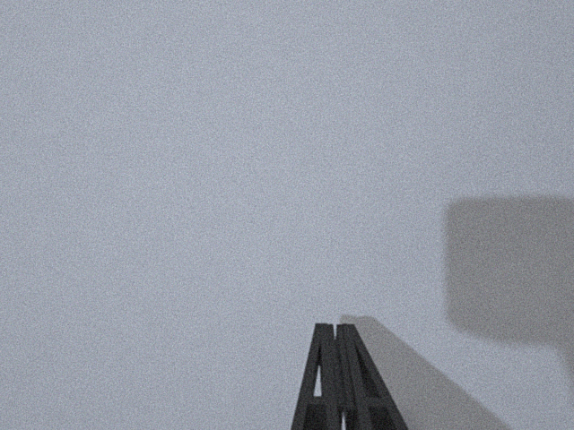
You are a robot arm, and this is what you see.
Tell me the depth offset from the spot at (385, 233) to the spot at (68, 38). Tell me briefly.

Something like 22 mm.

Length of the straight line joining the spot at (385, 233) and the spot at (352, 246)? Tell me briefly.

Approximately 12 mm.

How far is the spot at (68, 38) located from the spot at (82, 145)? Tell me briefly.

Roughly 41 mm in a straight line.

